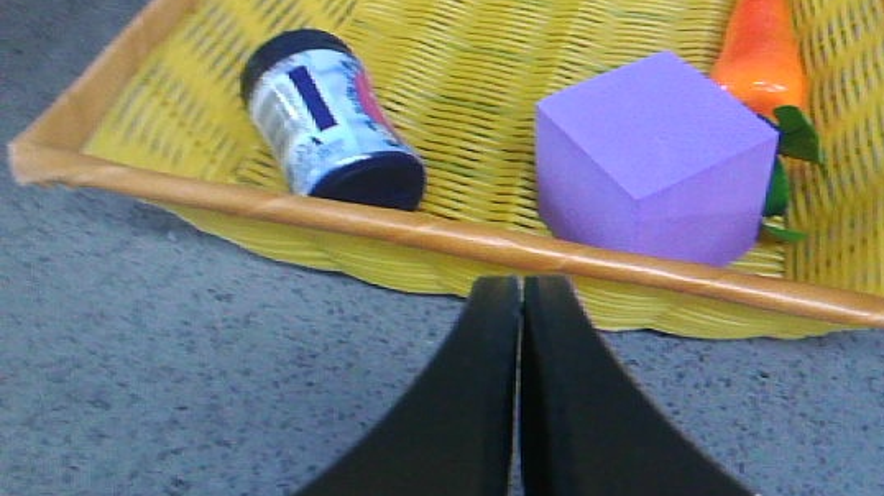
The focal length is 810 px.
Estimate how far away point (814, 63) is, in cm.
37.5
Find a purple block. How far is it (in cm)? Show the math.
Pixel: (654, 161)
Edge pixels: (536, 133), (770, 171)
Apparent size = √((770 - 536)² + (171 - 133)²) = 237 px
True size ≈ 8.3 cm
Depth = focal length · true size / apparent size = 810 · 8.3 / 237 = 28.4 cm
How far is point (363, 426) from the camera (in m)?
0.27
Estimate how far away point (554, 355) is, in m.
0.09
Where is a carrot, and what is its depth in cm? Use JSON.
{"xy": [758, 68], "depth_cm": 33.5}
